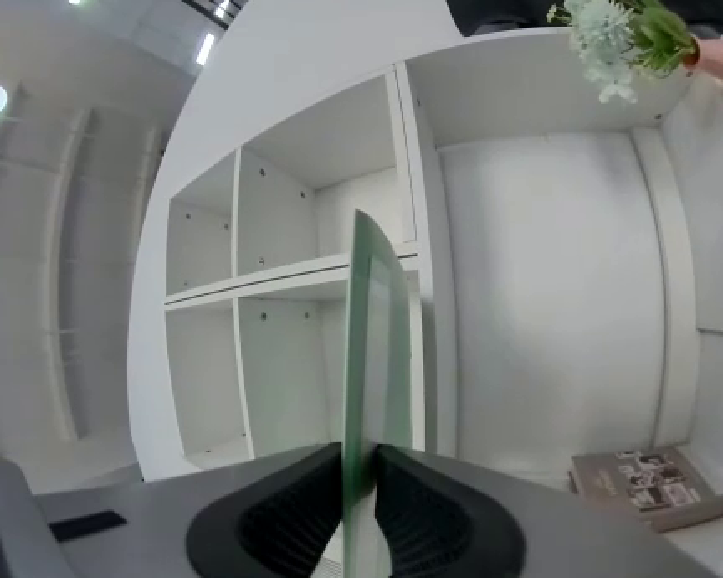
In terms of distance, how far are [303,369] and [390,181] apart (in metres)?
0.47

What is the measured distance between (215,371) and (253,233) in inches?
17.48

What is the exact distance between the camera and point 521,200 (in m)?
0.45

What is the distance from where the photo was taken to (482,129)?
0.45 meters

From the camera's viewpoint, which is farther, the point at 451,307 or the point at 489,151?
the point at 489,151

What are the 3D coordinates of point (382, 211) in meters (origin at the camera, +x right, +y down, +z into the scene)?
(0.047, -0.175, 0.569)

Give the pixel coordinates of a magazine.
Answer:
[655,486]

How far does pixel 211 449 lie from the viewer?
1.836ft

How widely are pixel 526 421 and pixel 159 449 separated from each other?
1.95 meters

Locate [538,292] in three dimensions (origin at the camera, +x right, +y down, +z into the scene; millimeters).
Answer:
(329, -2, 416)

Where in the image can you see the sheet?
(374, 354)

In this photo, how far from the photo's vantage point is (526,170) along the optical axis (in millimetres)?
444

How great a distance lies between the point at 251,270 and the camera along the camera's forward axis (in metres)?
0.45

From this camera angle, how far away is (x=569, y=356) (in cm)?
37.4

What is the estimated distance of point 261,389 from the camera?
426 mm

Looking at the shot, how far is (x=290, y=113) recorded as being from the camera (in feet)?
1.28

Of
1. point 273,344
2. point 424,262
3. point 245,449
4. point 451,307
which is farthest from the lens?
point 245,449

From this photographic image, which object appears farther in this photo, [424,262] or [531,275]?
[531,275]

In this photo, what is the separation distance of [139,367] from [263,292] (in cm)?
164.5
